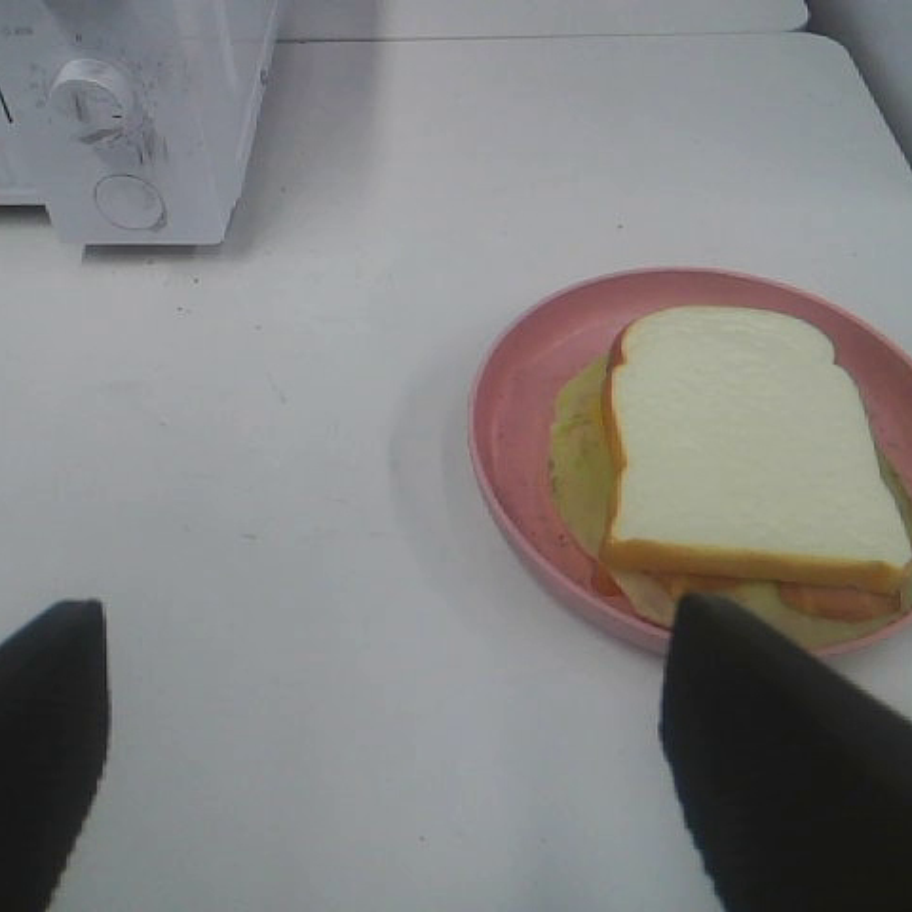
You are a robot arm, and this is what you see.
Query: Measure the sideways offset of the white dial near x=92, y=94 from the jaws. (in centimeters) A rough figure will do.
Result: 13 cm left
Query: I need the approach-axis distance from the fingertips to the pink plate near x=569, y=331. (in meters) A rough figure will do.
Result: 0.36 m
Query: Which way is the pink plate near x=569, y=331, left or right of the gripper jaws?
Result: right
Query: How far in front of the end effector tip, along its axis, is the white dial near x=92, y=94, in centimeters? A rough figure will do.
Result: 36 cm
